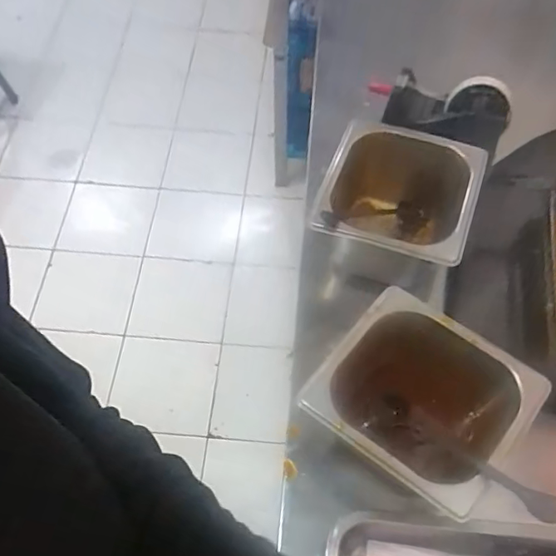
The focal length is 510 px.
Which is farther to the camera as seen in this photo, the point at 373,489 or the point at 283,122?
the point at 283,122

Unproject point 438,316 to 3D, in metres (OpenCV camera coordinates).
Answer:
(0.156, 0.041, 0.493)

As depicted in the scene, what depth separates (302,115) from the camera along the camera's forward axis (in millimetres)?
1685

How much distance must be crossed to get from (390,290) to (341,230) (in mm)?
90

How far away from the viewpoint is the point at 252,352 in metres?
1.48

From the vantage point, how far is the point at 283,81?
1643mm

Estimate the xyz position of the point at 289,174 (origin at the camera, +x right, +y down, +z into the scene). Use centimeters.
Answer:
(4.0, -32.6, 186.0)

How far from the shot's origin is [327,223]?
1.870 ft

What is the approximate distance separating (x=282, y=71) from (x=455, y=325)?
1.27 meters

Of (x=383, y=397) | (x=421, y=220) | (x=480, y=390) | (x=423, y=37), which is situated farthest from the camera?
(x=423, y=37)

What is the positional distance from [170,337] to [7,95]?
1.19 m

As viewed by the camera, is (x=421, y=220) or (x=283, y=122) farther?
(x=283, y=122)

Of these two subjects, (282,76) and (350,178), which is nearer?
(350,178)

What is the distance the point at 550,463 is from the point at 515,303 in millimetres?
285

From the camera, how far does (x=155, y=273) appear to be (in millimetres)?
1711

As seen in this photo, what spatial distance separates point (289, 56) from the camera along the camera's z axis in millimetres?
1606

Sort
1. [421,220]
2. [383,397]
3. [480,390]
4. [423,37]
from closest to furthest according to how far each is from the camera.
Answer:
1. [480,390]
2. [383,397]
3. [421,220]
4. [423,37]

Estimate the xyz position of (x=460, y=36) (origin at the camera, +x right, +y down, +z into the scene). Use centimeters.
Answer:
(47.0, -59.2, 147.2)

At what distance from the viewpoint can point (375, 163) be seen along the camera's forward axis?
0.68 metres

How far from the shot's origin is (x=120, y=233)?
1.80 metres

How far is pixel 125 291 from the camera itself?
1.66m

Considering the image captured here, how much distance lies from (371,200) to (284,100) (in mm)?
1079

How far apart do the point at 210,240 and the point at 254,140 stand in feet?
1.71
